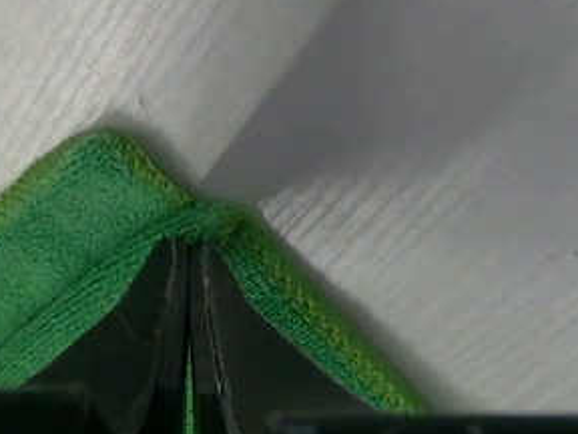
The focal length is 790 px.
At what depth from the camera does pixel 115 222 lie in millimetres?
154

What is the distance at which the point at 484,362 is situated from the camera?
0.549ft

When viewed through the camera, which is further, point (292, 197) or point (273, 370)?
point (292, 197)

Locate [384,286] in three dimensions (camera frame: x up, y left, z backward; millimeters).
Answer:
(-13, -18, -159)

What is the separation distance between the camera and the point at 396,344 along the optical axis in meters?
0.168

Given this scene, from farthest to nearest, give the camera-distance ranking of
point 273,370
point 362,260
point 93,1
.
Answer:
point 362,260 > point 93,1 > point 273,370

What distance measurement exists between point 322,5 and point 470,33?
0.077 feet

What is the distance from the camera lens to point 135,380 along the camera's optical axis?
0.269 feet

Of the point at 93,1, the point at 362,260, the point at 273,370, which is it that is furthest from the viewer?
the point at 362,260

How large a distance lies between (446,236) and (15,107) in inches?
3.36

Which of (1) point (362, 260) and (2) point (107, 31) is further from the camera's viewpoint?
(1) point (362, 260)

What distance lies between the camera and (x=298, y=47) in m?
0.131

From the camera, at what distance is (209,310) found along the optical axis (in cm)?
10.7

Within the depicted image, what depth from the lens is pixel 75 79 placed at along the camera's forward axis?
5.59 inches

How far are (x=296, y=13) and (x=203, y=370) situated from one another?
0.213ft

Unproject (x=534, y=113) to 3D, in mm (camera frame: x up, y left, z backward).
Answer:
(17, -39, -132)

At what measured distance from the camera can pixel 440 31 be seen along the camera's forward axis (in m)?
0.126

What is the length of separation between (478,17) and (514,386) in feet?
0.267

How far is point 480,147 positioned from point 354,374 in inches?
2.20

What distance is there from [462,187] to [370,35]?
1.30 inches

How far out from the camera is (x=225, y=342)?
0.311 ft

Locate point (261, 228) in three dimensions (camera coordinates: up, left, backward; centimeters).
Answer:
(-0.2, 0.6, -15.6)

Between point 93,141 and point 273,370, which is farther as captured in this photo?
point 93,141
